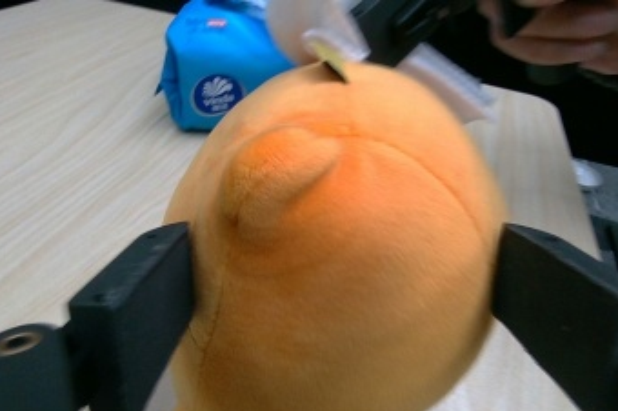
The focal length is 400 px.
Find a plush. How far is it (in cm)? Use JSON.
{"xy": [333, 253], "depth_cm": 7.8}
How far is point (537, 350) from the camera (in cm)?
8.2
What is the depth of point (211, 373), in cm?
8.5
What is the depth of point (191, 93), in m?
0.266
